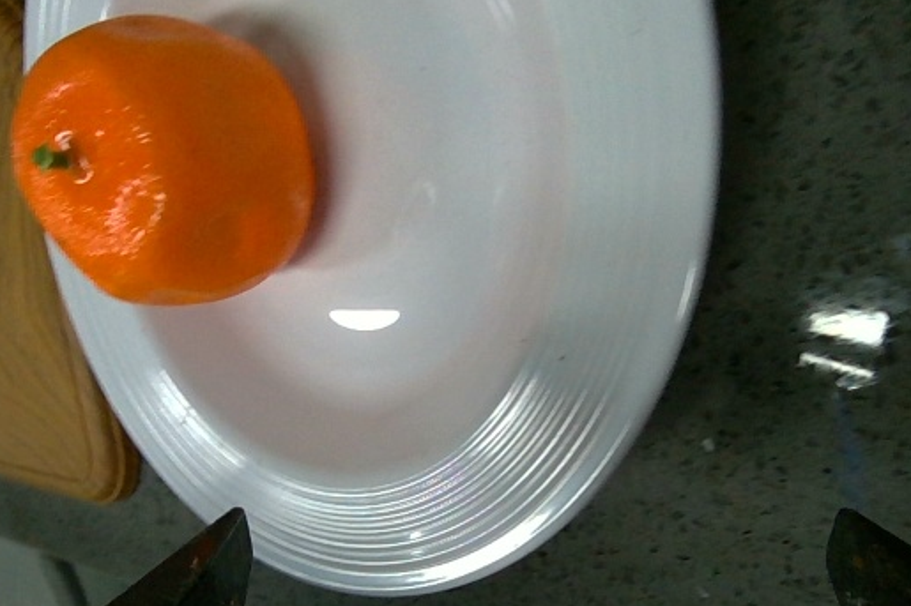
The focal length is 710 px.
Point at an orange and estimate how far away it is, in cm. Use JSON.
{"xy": [160, 138], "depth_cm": 15.4}
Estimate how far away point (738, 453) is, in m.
0.160
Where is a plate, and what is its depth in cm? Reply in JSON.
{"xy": [427, 391], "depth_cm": 18.6}
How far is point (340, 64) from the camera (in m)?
0.183
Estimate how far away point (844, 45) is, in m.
0.130
